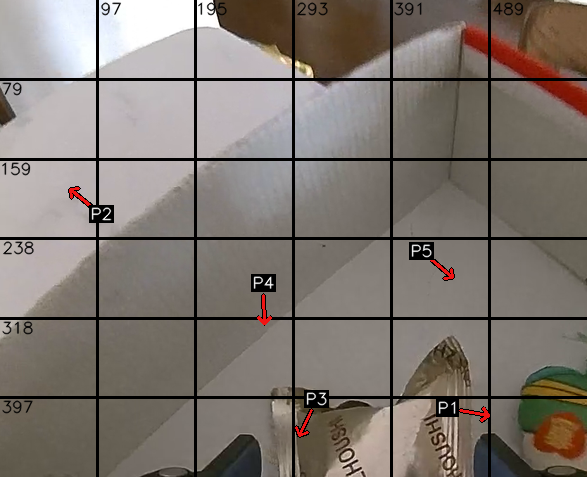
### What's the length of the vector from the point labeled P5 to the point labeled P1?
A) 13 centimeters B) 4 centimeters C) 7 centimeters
C

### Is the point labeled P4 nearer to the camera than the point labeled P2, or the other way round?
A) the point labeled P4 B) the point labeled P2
A

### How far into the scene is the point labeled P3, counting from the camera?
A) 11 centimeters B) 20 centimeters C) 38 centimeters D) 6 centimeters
B

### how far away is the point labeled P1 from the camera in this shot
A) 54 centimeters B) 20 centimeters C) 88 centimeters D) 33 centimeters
B

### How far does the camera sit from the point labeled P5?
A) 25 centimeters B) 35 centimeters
A

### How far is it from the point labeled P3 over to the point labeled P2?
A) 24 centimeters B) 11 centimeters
A

